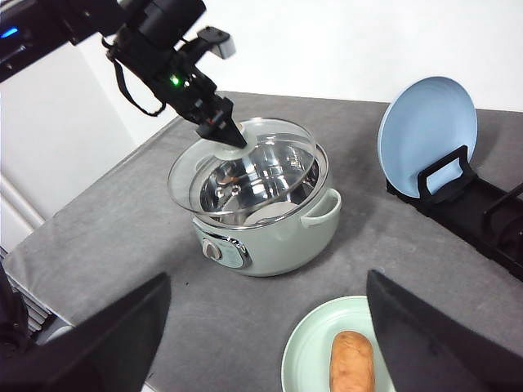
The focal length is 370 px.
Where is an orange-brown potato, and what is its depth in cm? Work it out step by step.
Position in the image: (351, 354)
Endpoints: (331, 361), (372, 361)
Size in the image = 372 - 331 = 41 px
Real size: about 4.8 cm
Depth = focal length * real size / size in the image = 370 * 4.8 / 41 = 43.3 cm
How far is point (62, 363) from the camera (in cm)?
7.2
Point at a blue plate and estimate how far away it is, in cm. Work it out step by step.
Position in the image: (431, 120)
Endpoints: (381, 165), (470, 100)
Size in the image = sqrt((470 - 381)^2 + (165 - 100)^2) = 110 px
Real size: about 19.2 cm
Depth = focal length * real size / size in the image = 370 * 19.2 / 110 = 64.6 cm
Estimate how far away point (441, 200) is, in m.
0.623
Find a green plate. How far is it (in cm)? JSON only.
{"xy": [306, 363], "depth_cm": 49.2}
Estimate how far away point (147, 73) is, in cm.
43.0
